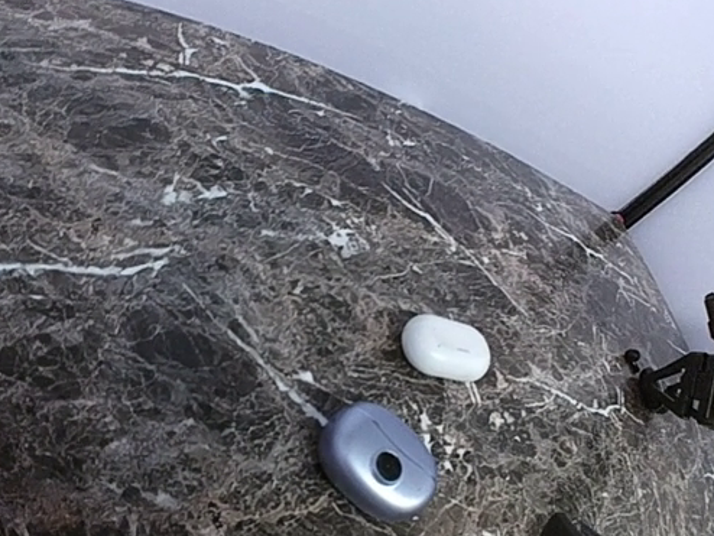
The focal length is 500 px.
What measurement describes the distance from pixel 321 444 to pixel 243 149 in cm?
20.8

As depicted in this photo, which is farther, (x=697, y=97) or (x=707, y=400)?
(x=697, y=97)

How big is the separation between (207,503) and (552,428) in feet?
0.884

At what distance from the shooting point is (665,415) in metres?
0.497

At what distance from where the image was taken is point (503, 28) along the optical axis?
1.731ft

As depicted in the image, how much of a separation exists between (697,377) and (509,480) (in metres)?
0.273

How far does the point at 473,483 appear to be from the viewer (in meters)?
0.270

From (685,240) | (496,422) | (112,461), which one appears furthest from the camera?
(685,240)

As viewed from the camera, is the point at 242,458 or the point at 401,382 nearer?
the point at 242,458

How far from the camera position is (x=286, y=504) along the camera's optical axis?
20.1 centimetres

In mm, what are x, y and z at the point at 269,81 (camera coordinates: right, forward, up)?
(-74, 408, 163)

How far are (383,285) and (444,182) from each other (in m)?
0.187

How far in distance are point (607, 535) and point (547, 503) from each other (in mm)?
83

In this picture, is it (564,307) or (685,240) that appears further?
(685,240)

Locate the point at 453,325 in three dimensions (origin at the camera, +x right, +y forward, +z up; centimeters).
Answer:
(6.0, 30.6, -3.6)

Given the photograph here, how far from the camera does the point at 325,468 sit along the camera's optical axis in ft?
0.698

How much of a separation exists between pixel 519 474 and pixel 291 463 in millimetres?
167

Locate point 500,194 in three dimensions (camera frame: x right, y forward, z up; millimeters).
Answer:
(164, 547, 85)

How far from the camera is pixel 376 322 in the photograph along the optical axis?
11.91 inches

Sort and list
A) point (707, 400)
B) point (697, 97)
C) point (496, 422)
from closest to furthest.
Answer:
point (496, 422), point (707, 400), point (697, 97)

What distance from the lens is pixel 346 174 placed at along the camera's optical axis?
0.384 m

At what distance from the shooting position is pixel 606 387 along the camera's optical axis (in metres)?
0.436

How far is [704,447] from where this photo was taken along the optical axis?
52.9cm
